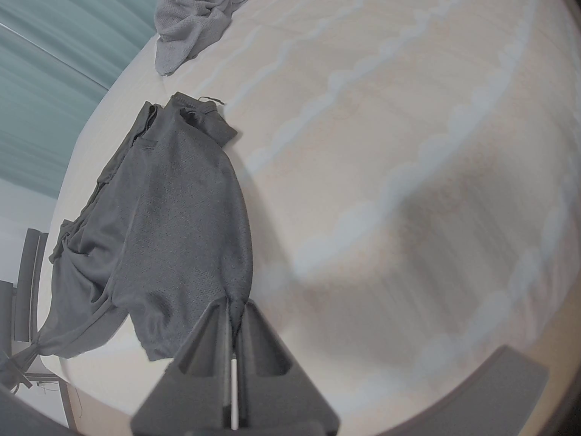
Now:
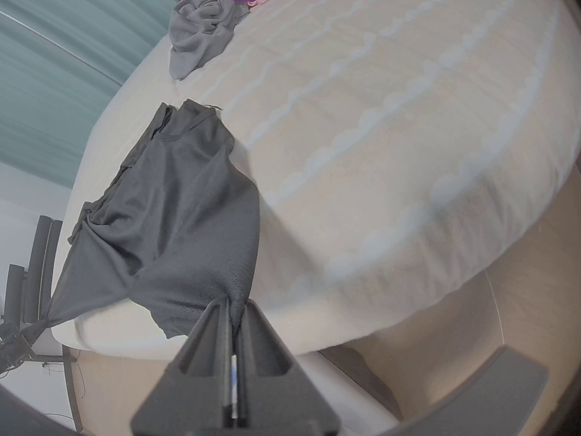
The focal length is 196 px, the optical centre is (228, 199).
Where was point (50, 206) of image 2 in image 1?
[37, 217]
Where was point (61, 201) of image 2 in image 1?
[47, 212]
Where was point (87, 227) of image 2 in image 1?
[66, 251]
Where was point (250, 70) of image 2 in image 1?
[260, 53]
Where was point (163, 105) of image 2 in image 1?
[147, 104]
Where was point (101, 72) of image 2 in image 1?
[87, 77]
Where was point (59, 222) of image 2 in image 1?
[45, 235]
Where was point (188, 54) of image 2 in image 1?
[177, 43]
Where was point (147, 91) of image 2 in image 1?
[132, 92]
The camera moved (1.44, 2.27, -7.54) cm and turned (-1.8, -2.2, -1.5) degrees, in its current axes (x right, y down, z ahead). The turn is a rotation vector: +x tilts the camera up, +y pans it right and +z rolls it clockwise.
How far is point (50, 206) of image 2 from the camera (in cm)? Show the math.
Match in image 1: (37, 217)
Lens distortion: too large to triangulate
Depth ~ 187.4 cm
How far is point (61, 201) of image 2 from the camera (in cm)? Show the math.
Match in image 1: (47, 212)
Lens distortion: too large to triangulate
Depth ~ 201.1 cm
